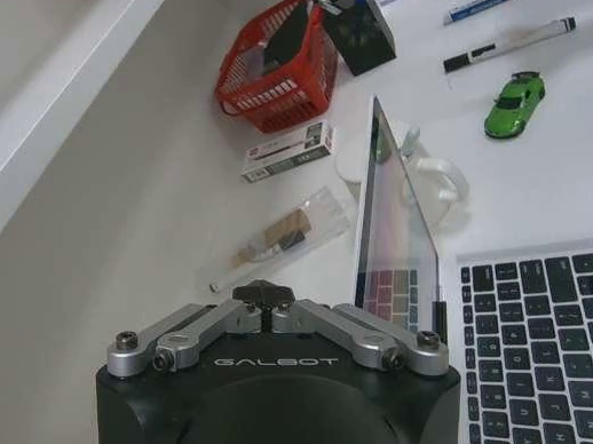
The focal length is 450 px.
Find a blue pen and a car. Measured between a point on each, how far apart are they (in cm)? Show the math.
Blue pen: at (490, 1), depth: about 64.3 cm
Car: at (518, 101), depth: about 47.4 cm
Difference in the image plane: about 18.9 cm
Depth difference = 64.3 - 47.4 = 16.9 cm
Total distance = sqrt(difference in the image plane^2 + depth difference^2) = sqrt(18.9^2 + 16.9^2) = 25.4 cm
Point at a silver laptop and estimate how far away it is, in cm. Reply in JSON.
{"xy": [518, 312], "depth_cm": 35.5}
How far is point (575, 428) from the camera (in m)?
0.29
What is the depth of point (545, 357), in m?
0.32
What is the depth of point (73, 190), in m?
0.54
